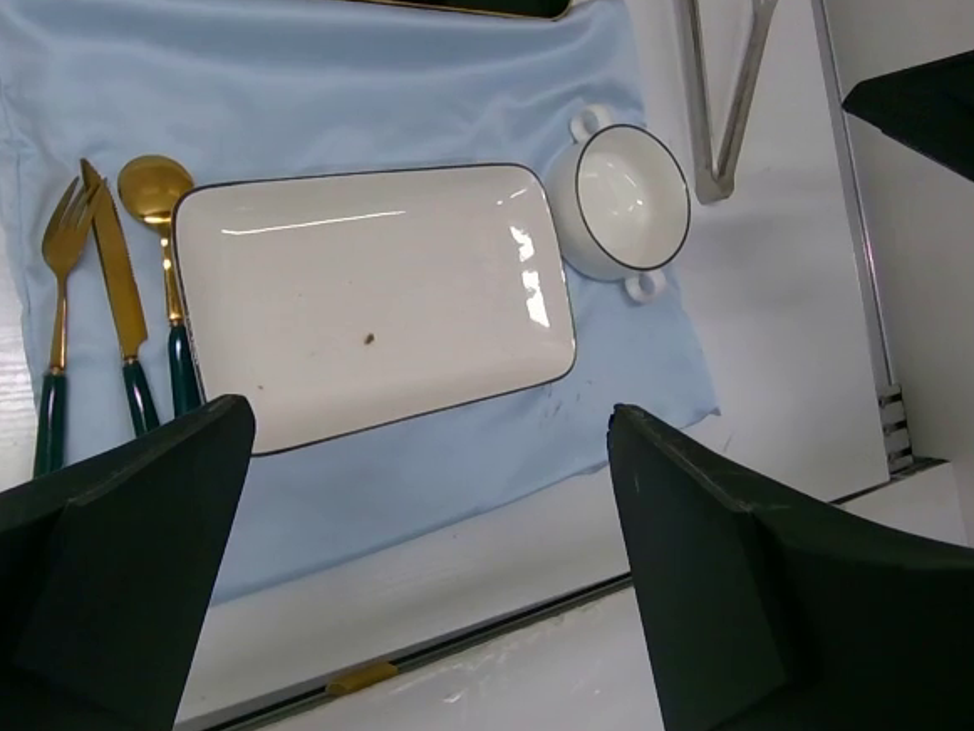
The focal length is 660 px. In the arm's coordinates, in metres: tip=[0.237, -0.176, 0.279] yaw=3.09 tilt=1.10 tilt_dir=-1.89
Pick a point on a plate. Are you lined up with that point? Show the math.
Plate: pixel (357, 300)
Spot straight below the gripper: (232, 428)
Offset right in the picture ≈ 0.069 m
Offset up in the picture ≈ 0.081 m
Picture right, in the arm's axes = (cos(yaw), sin(yaw)) = (cos(3.09), sin(3.09)) = (-0.999, 0.052)
Picture up, in the arm's axes = (-sin(yaw), cos(yaw)) = (-0.052, -0.999)
Move = offset right · picture right + offset up · picture up = 0.069 · (-0.999, 0.052) + 0.081 · (-0.052, -0.999) = (-0.073, -0.077) m
Goal = tip + move = (0.237, -0.176) + (-0.073, -0.077) = (0.164, -0.253) m
Length of the move = √((-0.073)² + (-0.077)²) = 0.106 m
Lined up (within 0.02 m)? 0.106 ≥ 0.02, so no
